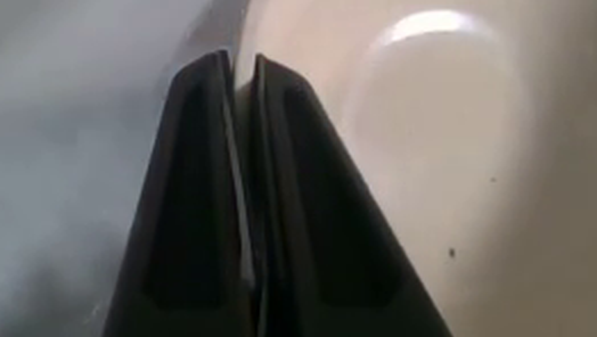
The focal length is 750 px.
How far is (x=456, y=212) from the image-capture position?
190 mm

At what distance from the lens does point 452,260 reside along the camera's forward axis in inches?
7.45

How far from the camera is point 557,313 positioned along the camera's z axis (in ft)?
0.607

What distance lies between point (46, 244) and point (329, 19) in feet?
1.960

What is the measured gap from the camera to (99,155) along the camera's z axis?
2.365 feet

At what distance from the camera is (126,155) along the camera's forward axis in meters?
0.733

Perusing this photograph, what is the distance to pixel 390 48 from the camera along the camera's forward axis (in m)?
0.176

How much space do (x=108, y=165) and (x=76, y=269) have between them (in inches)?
4.21

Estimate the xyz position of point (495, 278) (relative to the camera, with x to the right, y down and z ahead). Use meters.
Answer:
(0.046, 0.026, 0.190)

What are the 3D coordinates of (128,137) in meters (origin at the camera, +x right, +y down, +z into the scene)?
(-0.173, -0.031, 0.735)

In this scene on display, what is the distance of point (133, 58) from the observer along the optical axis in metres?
0.516

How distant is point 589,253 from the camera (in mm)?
190

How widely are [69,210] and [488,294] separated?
580 mm

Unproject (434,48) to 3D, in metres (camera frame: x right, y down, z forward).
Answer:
(0.031, -0.029, 0.181)

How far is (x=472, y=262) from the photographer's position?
0.190 m
